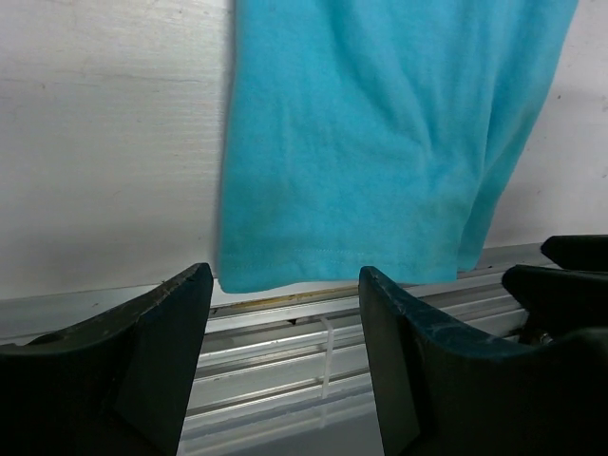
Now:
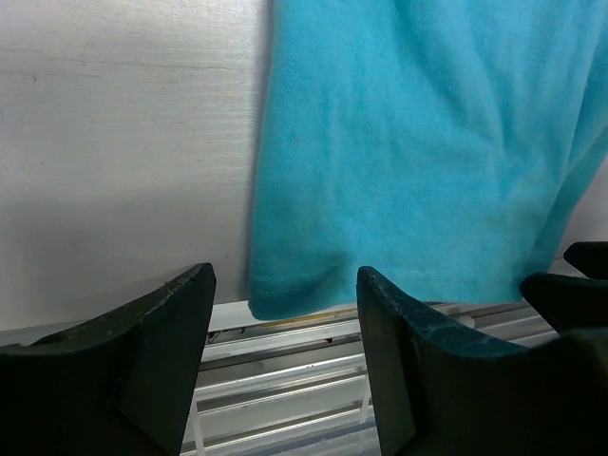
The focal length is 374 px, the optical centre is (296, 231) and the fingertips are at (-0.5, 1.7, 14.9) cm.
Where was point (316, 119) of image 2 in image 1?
[272, 123]
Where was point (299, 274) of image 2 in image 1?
[262, 256]
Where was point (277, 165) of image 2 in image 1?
[241, 160]
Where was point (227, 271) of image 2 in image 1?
[200, 252]
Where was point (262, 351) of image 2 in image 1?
[232, 329]
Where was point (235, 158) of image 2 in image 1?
[206, 154]
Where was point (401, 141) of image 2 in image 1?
[344, 142]
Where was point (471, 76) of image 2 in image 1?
[399, 91]
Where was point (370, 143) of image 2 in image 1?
[318, 144]
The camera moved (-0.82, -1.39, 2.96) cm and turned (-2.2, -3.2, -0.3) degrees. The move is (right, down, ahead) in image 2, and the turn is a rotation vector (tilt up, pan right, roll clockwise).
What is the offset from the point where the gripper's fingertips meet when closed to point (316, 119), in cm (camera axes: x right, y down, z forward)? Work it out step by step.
Match in image 1: (272, 123)
Lens distortion: small
Without the rotation = (272, 123) rotated by (2.2, 3.2, 0.3) degrees = (293, 107)
Shift in x = 293 − 316 = -23 px
Pixels from centre = 293 − 296 = -3 px
Depth = (focal length × move right − pixels from centre × move ahead) ÷ shift = (374 × (-0.82) − (-3) × 2.96) ÷ (-23) = (-306.68 − (-8.88)) ÷ (-23) = -297.8 ÷ (-23) = 12.9 cm
Right of the camera = (x − centre x) × depth ÷ focal length = (316 − 296) × 12.9 ÷ 374 = 0.7 cm
Down from the camera = (y − centre y) × depth ÷ focal length = (119 − 231) × 12.9 ÷ 374 = -3.9 cm
From the fingertips = (right, down, depth) − fingertips = (0.7, -3.9, 12.9) − (-0.5, 1.7, 14.9) = (1.2, -5.6, -2.0) cm
Is that point where the fingertips would close? no
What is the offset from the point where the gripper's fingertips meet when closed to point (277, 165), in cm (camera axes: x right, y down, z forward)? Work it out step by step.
Match in image 1: (241, 160)
Lens distortion: small
Without the rotation = (241, 160) rotated by (2.2, 3.2, 0.3) degrees = (262, 145)
Shift in y = 145 − 165 = -20 px
Pixels from centre = 145 − 231 = -86 px
Depth = (focal length × move down − pixels from centre × move ahead) ÷ shift = (374 × (-1.39) − (-86) × 2.96) ÷ (-20) = (-519.86 − (-254.56)) ÷ (-20) = -265.3 ÷ (-20) = 13.3 cm
Right of the camera = (x − centre x) × depth ÷ focal length = (277 − 296) × 13.3 ÷ 374 = -0.7 cm
Down from the camera = (y − centre y) × depth ÷ focal length = (165 − 231) × 13.3 ÷ 374 = -2.3 cm
From the fingertips = (right, down, depth) − fingertips = (-0.7, -2.3, 13.3) − (-0.5, 1.7, 14.9) = (-0.2, -4.0, -1.6) cm
Is that point where the fingertips would close? no
